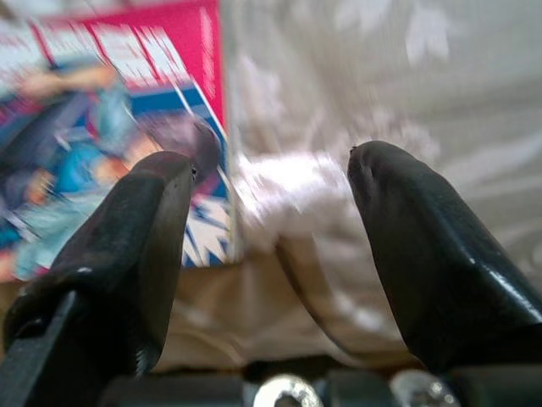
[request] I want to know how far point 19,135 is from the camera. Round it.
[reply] ~7 inches
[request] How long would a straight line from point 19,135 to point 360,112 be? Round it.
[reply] ~7 inches
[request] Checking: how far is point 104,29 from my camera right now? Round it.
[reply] ~7 inches
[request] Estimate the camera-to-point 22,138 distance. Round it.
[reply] ~7 inches
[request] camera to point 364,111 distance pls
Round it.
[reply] ~7 inches
